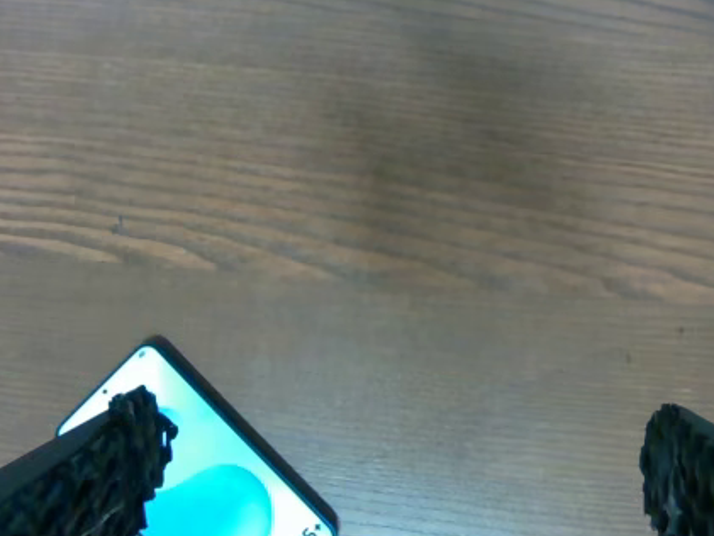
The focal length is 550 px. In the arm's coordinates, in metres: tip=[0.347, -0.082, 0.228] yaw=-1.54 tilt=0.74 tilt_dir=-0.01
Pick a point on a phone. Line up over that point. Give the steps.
Phone: at (236, 502)
Spot straight below the gripper: (386, 412)
Error right in the image ≈ -0.081 m
Error up in the image ≈ -0.049 m
Image right, in the arm's axes = (cos(yaw), sin(yaw)) = (cos(-1.54), sin(-1.54)) = (0.031, -1.000)
Image up, in the arm's axes = (-sin(yaw), cos(yaw)) = (1.000, 0.031)
Move = error right * image right + error up * image up = -0.081 * (0.031, -1.000) + (-0.049) * (1.000, 0.031) = (-0.052, 0.079) m
New position = tip + move = (0.347, -0.082) + (-0.052, 0.079) = (0.295, -0.003) m
Distance to move = sqrt((-0.052)^2 + 0.079^2) = 0.095 m
Already lined up (within 0.02 m)? 0.095 >= 0.02, so no
